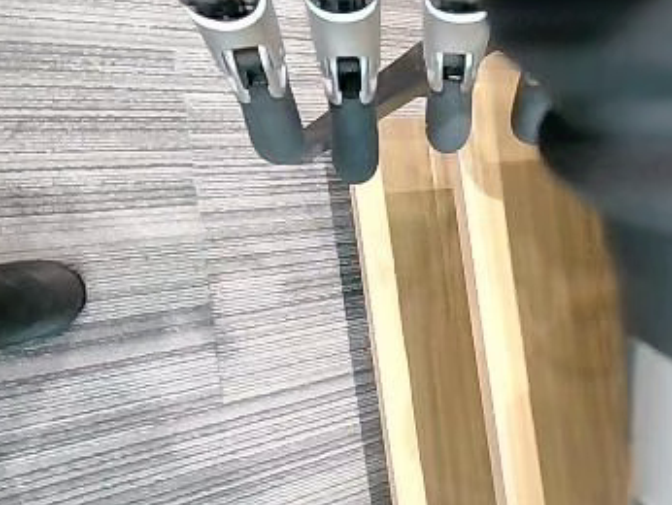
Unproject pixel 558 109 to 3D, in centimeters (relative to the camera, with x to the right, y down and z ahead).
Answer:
(2.5, -1.6, 6.3)

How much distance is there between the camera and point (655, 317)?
0.06 metres

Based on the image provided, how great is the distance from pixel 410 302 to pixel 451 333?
0.182 feet

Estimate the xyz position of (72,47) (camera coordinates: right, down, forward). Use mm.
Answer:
(-233, -184, 549)

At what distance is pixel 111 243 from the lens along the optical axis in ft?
1.81

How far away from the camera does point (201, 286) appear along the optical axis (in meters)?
0.58

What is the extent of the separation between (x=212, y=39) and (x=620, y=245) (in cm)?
10.4

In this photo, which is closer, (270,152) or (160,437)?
(270,152)

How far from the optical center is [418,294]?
0.56 meters

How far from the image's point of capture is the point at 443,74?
0.513 feet

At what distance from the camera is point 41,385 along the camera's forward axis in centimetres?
52.5

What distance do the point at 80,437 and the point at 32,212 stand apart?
198 millimetres

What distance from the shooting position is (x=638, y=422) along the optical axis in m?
0.07

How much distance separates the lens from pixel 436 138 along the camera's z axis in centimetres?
18.1

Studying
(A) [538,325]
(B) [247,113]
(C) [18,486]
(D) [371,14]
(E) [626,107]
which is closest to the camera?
(E) [626,107]

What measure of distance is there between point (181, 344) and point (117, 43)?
28.6 centimetres

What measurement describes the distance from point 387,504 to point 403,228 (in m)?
0.31

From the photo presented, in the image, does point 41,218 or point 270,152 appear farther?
point 41,218

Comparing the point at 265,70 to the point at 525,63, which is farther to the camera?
the point at 265,70

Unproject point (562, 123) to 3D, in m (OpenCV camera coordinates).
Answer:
(0.025, -0.015, 0.063)

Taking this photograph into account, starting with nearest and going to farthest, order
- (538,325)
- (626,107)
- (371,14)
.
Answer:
(626,107), (371,14), (538,325)

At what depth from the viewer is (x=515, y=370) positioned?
0.38 m

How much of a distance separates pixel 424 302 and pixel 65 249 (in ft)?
1.07
